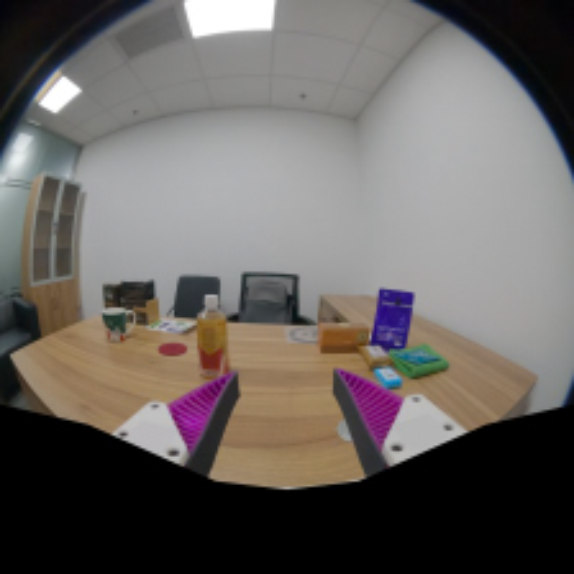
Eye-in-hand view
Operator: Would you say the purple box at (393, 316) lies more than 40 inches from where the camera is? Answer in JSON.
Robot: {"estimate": false}
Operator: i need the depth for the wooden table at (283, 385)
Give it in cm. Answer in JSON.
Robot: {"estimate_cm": 45.1}
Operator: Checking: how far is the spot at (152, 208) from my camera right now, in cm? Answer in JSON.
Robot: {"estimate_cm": 170.0}
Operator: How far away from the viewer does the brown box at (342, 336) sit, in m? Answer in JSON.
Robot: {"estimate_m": 0.634}
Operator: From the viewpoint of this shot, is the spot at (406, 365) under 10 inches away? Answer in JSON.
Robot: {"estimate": false}
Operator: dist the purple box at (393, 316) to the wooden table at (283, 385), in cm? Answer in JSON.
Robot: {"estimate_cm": 40.8}
